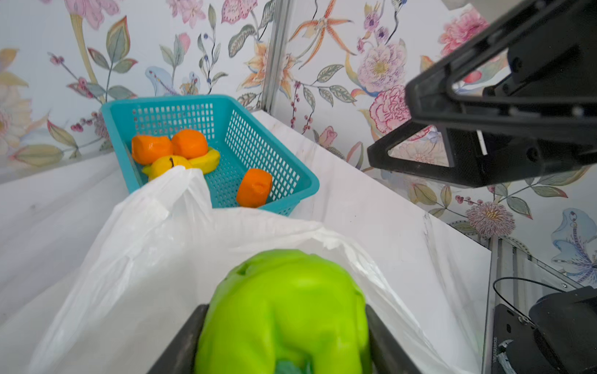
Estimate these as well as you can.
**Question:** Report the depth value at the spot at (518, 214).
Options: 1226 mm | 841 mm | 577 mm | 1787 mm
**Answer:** 577 mm

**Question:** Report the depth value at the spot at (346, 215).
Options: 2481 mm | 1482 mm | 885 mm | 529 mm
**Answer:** 529 mm

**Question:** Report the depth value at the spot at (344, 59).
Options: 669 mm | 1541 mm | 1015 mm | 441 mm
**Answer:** 669 mm

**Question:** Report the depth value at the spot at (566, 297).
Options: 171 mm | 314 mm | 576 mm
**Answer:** 314 mm

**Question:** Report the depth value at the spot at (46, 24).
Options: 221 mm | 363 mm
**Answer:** 363 mm

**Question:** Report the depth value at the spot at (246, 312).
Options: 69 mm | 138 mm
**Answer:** 69 mm

